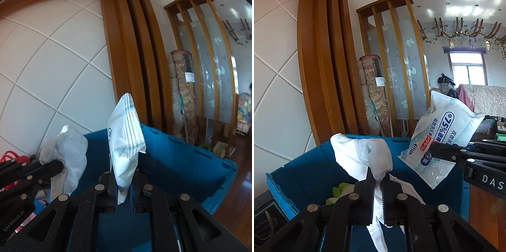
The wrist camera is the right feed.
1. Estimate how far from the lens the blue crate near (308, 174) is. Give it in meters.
The photo places the blue crate near (308, 174) at a depth of 0.47 m.
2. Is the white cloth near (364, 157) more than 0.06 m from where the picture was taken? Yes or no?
yes
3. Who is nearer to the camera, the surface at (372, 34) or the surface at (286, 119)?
Of the surface at (372, 34) and the surface at (286, 119), the lower depth value goes to the surface at (286, 119).
